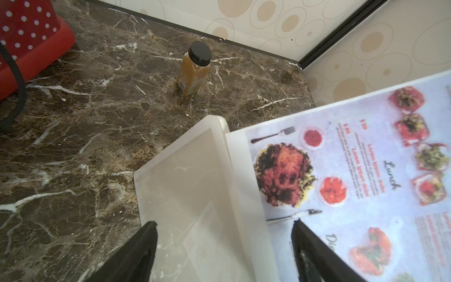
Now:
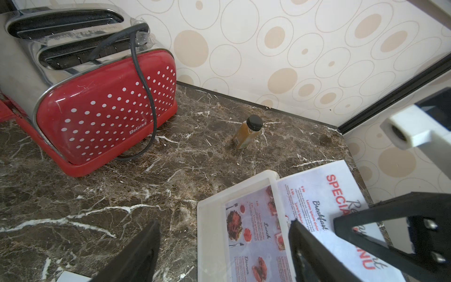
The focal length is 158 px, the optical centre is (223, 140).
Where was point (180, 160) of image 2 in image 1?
[97, 121]
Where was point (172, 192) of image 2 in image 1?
[90, 167]
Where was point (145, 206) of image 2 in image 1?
[46, 196]
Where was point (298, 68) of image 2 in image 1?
out of view
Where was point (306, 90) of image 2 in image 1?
[267, 12]
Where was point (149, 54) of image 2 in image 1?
out of view
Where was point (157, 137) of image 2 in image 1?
[46, 89]
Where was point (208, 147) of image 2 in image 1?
[141, 97]
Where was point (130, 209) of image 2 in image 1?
[14, 207]
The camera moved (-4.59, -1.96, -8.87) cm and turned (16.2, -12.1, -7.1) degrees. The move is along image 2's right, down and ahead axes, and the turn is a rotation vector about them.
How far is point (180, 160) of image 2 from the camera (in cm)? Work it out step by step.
In image 1: (97, 121)
Lens distortion: small
With the camera's turn undone = (97, 121) rotated by (-16.2, 12.1, 7.1) degrees = (145, 154)
Disparity in x = 145 − 180 = -35 px
Pixels from centre = 145 − 223 = -78 px
Depth = (focal length × move right − pixels from centre × move ahead) / disparity = (158 × (-4.59) − (-78) × (-8.87)) / (-35) = (-725.22 − 691.86) / (-35) = -1417.08 / (-35) = 40.5 cm
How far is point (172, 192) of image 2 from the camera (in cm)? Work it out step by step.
In image 1: (90, 167)
Lens distortion: small
With the camera's turn undone = (90, 167) rotated by (-16.2, 12.1, 7.1) degrees = (128, 195)
Disparity in x = 128 − 172 = -44 px
Pixels from centre = 128 − 223 = -95 px
Depth = (focal length × move right − pixels from centre × move ahead) / disparity = (158 × (-4.59) − (-95) × (-8.87)) / (-44) = (-725.22 − 842.65) / (-44) = -1567.87 / (-44) = 35.6 cm
